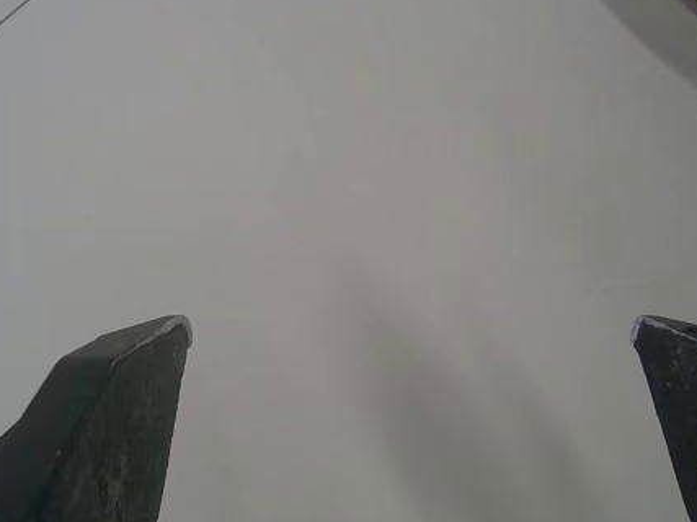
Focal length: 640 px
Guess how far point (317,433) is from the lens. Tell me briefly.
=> Approximately 16.0 centimeters.
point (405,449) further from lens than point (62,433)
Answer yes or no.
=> yes
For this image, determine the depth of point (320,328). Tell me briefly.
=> Roughly 17.0 centimeters from the viewpoint.
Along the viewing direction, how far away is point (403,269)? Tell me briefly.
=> 16.7 centimeters or so.
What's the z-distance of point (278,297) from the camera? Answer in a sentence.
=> The depth is 17.7 centimeters.
